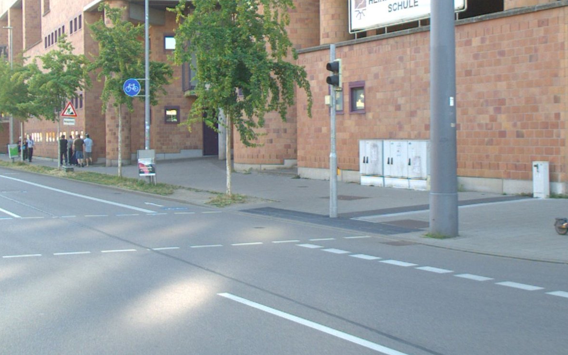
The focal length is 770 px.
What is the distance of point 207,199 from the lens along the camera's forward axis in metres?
24.3

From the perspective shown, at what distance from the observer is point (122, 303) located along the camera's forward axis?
799 centimetres

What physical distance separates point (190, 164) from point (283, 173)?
41.0 ft

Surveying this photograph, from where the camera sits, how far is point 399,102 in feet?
77.8

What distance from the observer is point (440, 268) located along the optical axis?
1045 cm

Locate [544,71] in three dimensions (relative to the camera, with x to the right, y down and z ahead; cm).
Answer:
(640, -249, 1907)

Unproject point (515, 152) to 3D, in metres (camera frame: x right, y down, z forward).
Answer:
(5.94, -0.62, 19.97)

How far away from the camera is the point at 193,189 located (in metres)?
27.6

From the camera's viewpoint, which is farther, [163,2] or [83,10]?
[83,10]

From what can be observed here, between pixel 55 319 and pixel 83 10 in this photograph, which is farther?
pixel 83 10

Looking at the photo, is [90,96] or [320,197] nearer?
[320,197]

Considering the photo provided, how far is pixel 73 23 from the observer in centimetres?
4615

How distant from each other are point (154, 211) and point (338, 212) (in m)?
5.70

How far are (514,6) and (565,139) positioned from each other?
3715 millimetres

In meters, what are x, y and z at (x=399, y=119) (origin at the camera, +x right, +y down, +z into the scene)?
(3.54, -1.72, 23.83)

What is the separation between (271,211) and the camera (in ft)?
63.2

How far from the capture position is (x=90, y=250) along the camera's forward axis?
12157 mm

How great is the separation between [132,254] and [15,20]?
63876 millimetres

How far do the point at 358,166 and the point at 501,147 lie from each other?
6.24 metres

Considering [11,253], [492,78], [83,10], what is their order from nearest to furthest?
1. [11,253]
2. [492,78]
3. [83,10]

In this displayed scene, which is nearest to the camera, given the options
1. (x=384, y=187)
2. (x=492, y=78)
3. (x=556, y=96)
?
(x=556, y=96)

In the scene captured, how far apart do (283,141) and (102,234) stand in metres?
17.0

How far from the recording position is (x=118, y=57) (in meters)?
28.5
